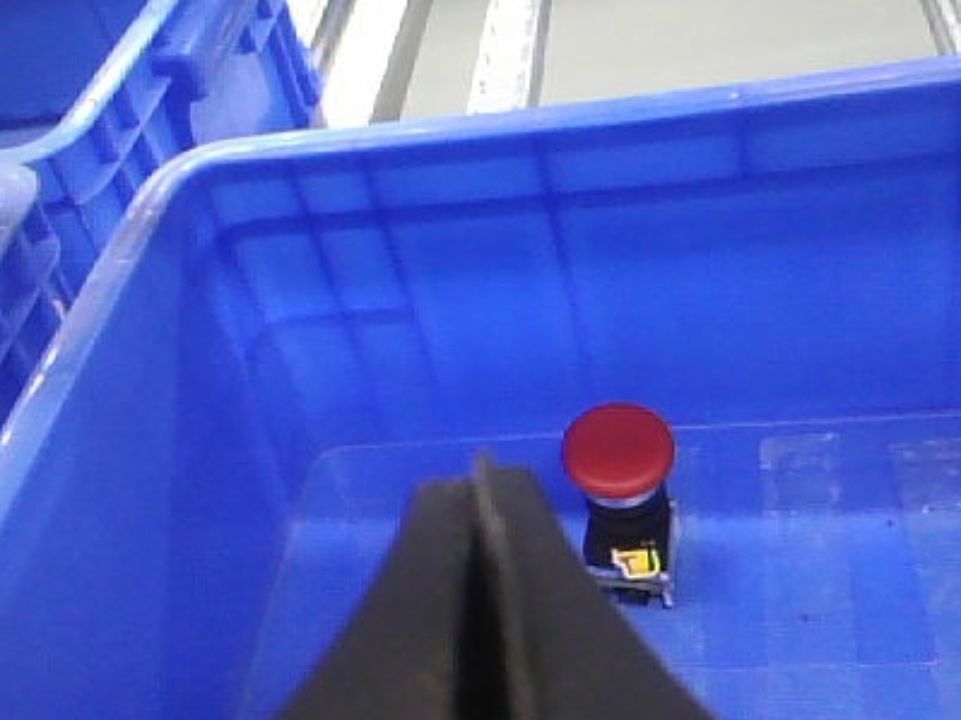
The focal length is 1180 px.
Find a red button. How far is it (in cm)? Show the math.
Location: (617, 446)
Endpoints: (564, 450), (673, 450)
Size in pixels = 673 - 564 = 109 px
Physical size ≈ 3.6 cm
Distance from the camera = focal length * physical size / size in pixels = 1180 * 3.6 / 109 = 39.0 cm
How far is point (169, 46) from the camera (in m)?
0.561
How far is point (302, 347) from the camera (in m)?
0.491
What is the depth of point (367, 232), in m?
0.449
